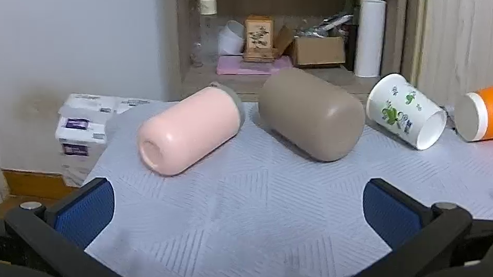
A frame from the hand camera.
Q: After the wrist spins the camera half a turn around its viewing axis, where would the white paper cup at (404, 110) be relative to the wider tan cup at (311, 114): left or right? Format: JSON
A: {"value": "left"}
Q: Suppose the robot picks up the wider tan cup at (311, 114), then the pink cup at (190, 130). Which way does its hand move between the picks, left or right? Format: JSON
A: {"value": "left"}
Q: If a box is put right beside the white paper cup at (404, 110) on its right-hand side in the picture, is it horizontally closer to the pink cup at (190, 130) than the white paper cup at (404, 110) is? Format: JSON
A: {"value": "no"}
